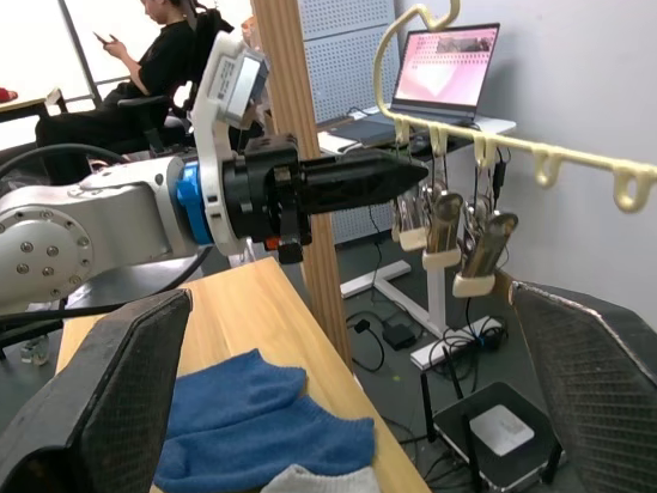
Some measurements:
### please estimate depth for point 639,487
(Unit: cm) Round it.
7 cm.

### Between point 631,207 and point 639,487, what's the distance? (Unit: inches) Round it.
5 in.

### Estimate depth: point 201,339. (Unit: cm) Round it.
56 cm.

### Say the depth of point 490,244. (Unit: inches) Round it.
9 in.

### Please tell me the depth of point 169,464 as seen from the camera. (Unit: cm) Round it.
37 cm.

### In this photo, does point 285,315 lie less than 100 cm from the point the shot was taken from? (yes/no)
Yes.

